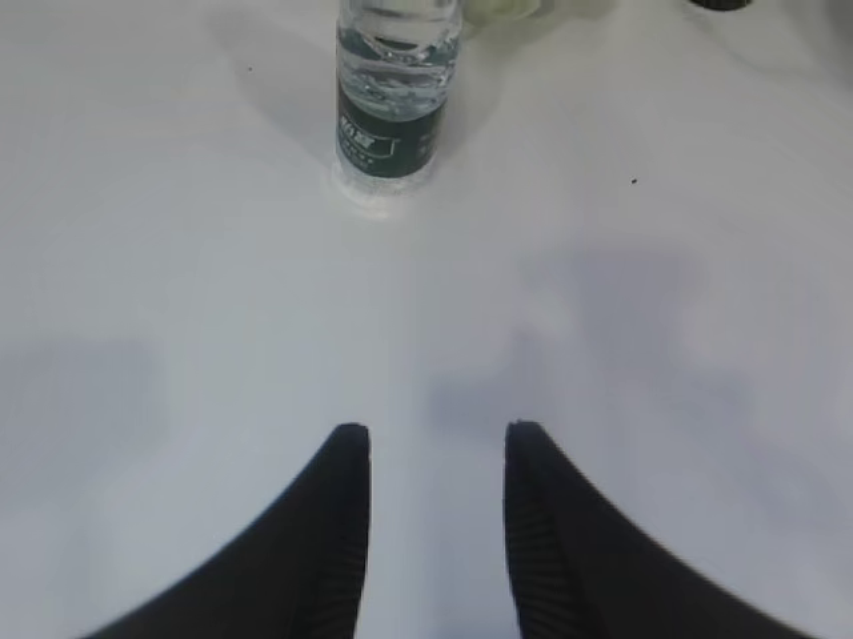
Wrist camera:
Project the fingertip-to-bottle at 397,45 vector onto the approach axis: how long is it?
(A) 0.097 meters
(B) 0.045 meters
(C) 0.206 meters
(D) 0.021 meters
C

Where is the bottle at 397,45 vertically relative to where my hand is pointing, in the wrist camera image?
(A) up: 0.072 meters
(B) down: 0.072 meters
A

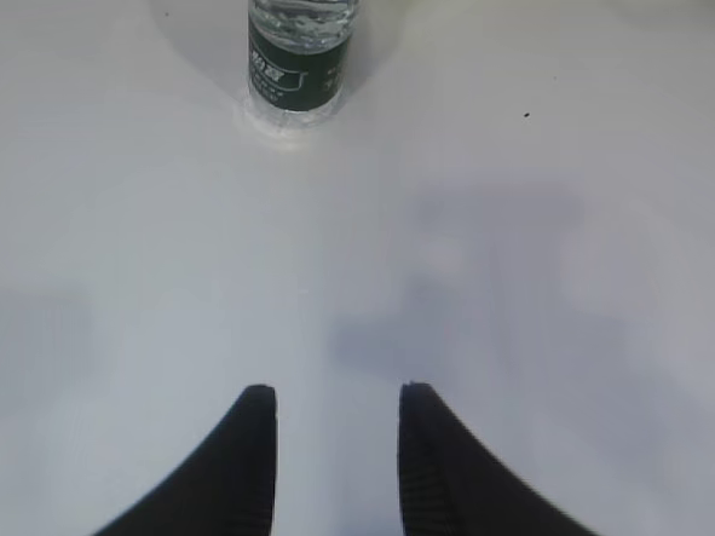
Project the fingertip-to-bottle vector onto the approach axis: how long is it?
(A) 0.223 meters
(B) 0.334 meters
A

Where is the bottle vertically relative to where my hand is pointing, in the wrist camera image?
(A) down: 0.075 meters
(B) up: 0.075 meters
B

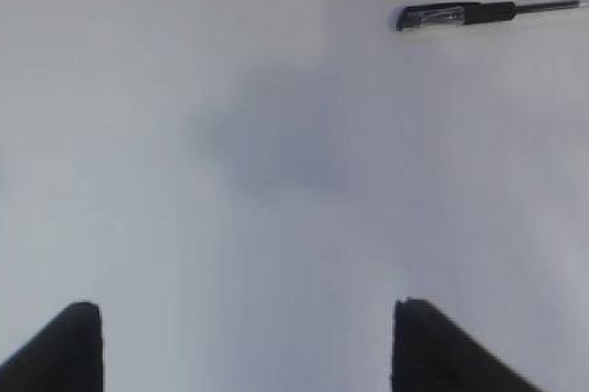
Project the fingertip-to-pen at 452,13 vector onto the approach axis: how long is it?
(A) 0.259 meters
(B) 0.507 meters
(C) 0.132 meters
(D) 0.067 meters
A

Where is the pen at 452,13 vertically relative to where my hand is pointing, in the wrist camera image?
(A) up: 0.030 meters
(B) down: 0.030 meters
A

